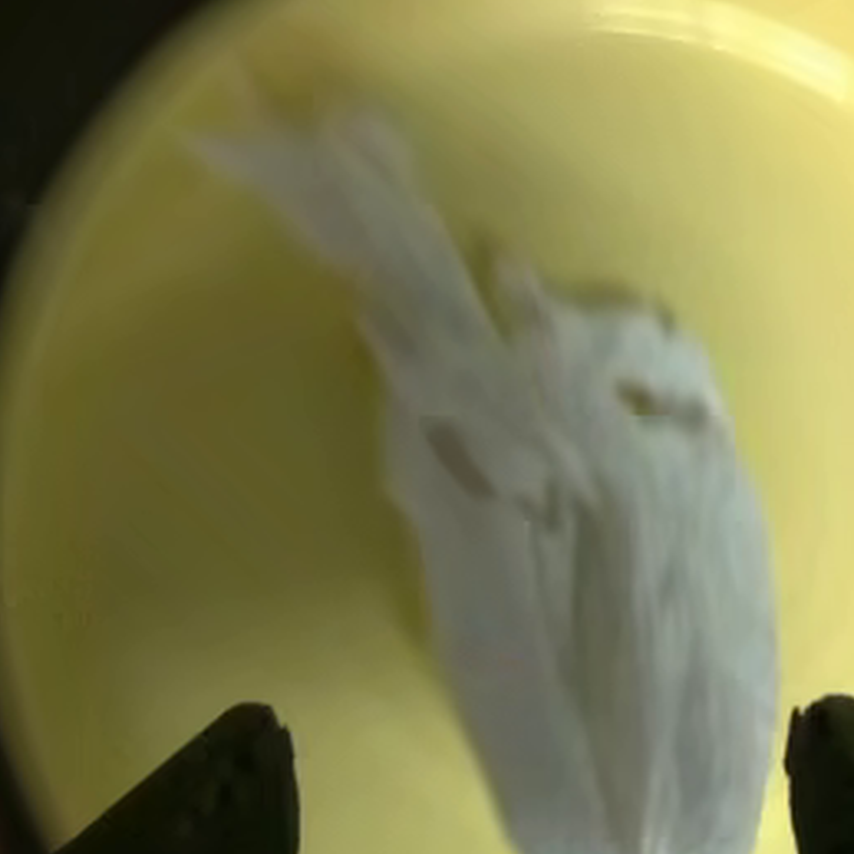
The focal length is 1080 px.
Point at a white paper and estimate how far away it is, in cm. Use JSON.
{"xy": [565, 473], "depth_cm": 14.6}
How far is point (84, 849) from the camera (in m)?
0.07
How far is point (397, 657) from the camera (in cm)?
15.6
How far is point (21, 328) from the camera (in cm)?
14.0
